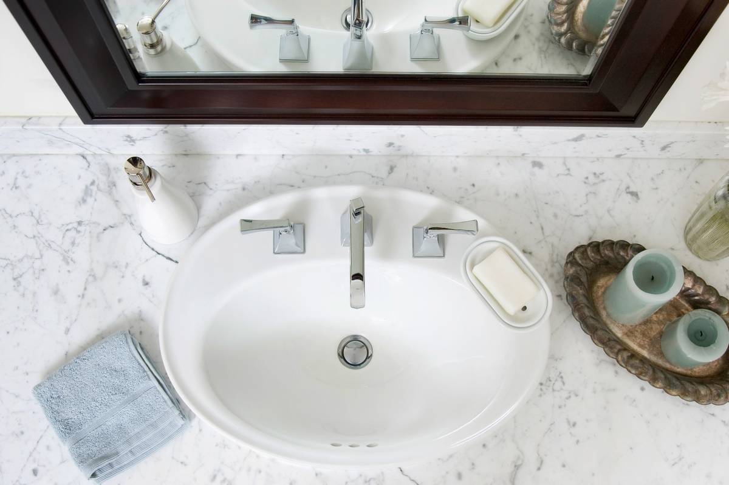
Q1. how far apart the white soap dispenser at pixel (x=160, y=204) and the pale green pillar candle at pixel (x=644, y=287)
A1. about 670 millimeters

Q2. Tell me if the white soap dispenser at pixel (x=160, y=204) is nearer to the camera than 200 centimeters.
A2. yes

